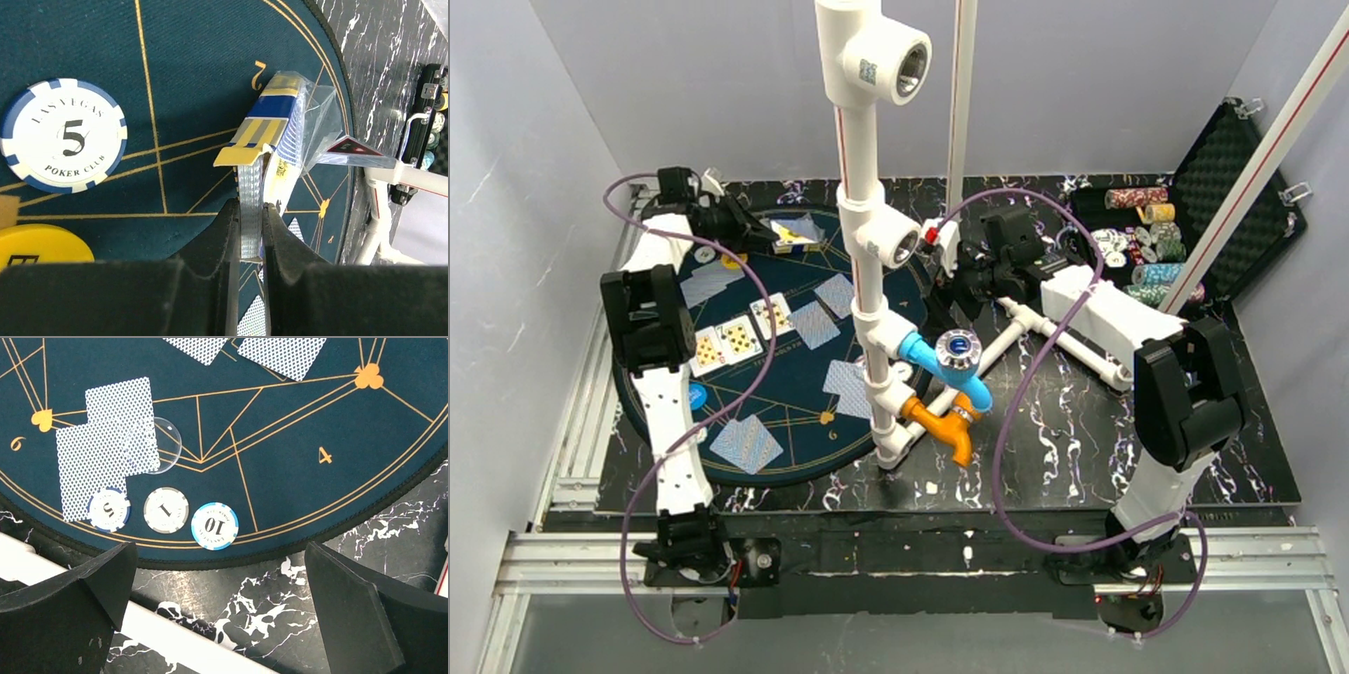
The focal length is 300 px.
### Which of the yellow chip at 17,255 and the blue-backed playing card at 250,188 is closer to the fingertips?
The blue-backed playing card.

